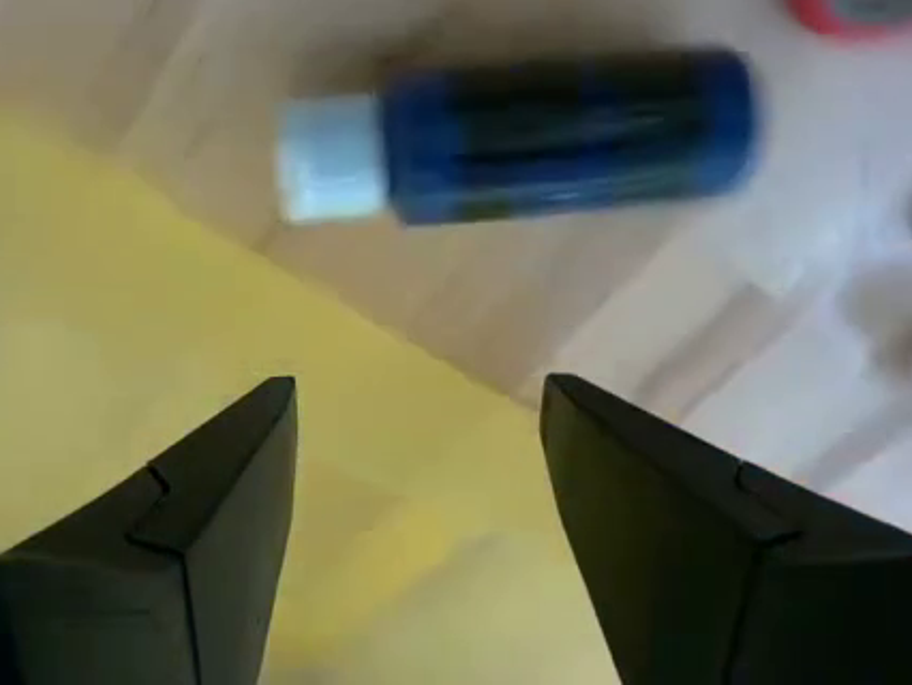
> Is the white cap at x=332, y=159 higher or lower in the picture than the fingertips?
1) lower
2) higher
2) higher
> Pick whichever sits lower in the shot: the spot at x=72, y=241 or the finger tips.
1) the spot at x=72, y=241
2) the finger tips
2) the finger tips
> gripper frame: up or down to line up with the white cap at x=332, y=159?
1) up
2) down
1) up
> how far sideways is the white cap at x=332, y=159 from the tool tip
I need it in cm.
Left: 1.8 cm.
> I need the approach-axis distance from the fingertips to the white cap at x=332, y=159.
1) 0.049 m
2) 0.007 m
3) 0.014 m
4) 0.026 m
1) 0.049 m
